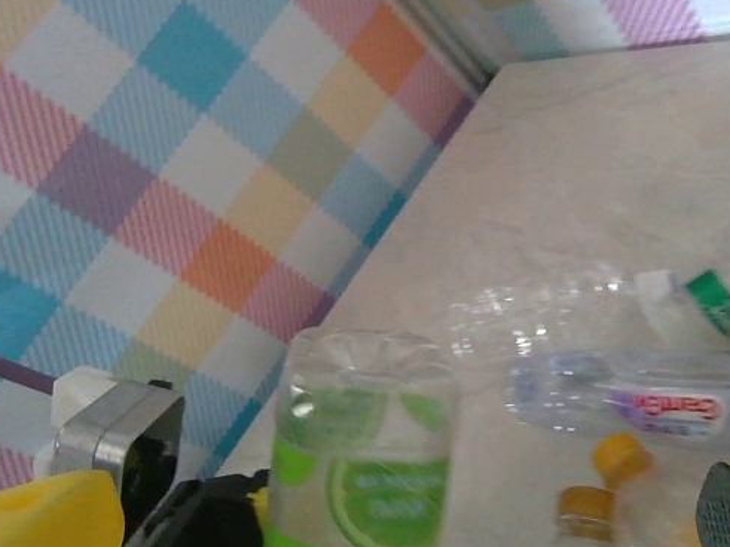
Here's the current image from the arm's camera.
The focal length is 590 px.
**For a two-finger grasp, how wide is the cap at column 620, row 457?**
2.8 cm

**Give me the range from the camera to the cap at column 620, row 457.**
32.5 cm

